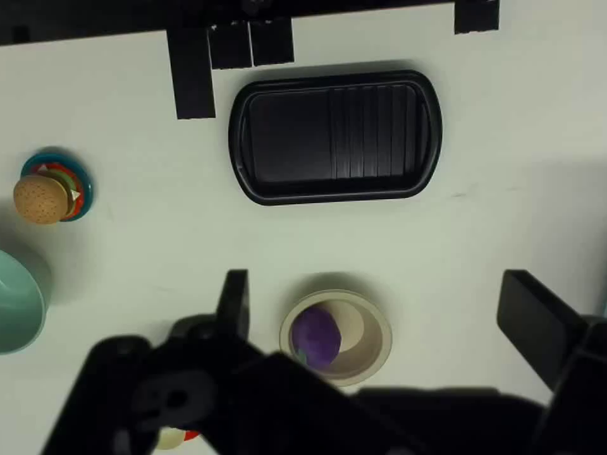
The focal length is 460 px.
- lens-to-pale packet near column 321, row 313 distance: no pale packet in view
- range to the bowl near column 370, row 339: 67.0 centimeters
